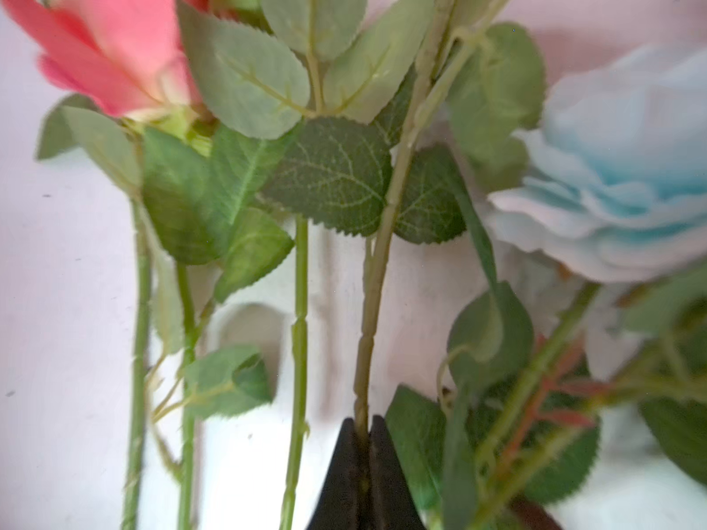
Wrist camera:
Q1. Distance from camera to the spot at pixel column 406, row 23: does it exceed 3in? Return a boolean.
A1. true

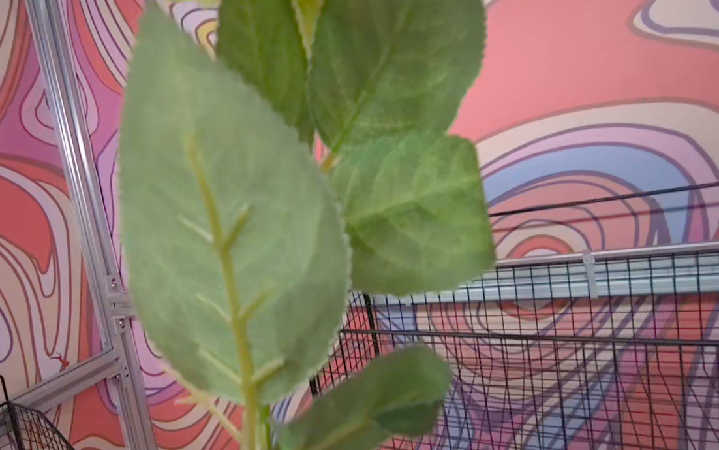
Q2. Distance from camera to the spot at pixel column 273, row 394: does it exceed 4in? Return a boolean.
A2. false

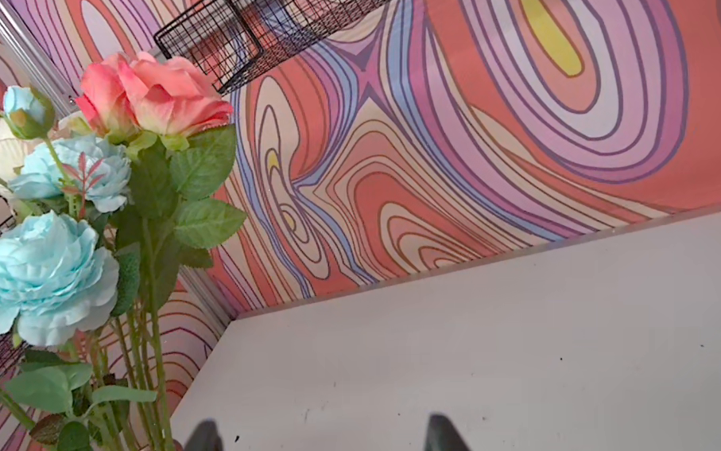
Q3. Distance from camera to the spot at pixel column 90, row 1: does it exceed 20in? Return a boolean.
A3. true

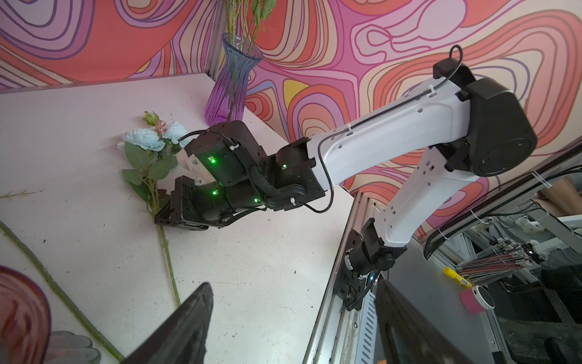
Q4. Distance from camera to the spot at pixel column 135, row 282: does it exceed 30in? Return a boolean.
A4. false

